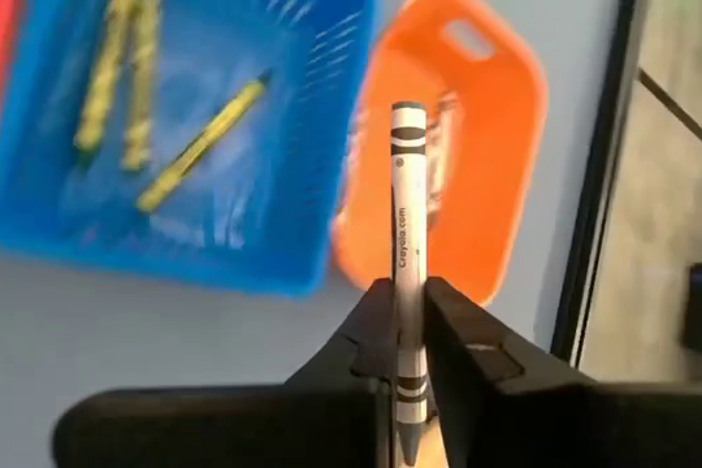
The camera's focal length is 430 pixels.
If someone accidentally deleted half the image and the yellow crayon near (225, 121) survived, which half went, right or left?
right
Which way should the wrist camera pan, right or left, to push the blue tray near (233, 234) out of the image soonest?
right
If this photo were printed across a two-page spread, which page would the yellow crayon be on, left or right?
left
